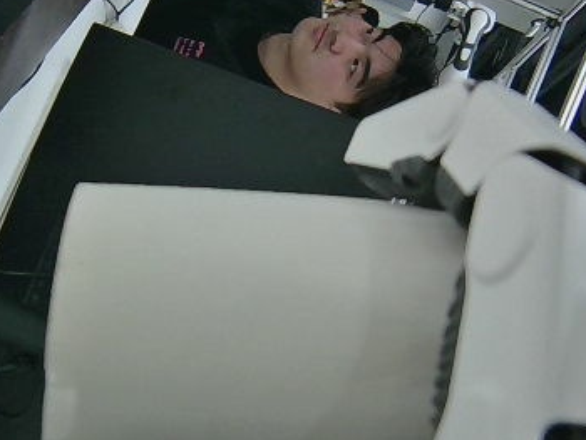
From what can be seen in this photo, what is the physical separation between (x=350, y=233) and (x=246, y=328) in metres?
0.02

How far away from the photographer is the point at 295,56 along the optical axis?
4.359 ft

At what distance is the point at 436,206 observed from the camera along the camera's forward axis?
0.14m

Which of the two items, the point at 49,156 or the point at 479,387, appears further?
the point at 49,156

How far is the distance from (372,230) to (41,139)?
0.63 metres

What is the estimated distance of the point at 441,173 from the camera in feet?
0.41

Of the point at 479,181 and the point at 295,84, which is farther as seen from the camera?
the point at 295,84

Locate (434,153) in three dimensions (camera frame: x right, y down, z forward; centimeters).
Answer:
(2.3, -1.1, 13.1)

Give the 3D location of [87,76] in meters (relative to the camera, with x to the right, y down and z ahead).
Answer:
(-0.189, -0.133, 0.711)

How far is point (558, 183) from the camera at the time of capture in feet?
0.36

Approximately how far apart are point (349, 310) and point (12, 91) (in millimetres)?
613

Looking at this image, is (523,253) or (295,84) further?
(295,84)

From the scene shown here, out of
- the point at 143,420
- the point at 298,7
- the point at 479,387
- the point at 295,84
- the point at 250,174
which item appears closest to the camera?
the point at 479,387

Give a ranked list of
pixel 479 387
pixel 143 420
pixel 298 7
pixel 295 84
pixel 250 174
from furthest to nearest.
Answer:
1. pixel 298 7
2. pixel 295 84
3. pixel 250 174
4. pixel 143 420
5. pixel 479 387

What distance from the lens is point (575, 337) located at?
3.80 inches

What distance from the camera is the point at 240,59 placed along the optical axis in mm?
1401

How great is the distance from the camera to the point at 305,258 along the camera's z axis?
0.416 ft

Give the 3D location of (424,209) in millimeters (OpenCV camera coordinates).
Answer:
(22, -2, 138)

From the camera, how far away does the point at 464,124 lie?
128mm

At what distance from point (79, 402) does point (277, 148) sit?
572 millimetres

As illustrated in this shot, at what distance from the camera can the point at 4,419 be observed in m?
0.68

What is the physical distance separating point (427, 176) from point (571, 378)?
4.8 centimetres
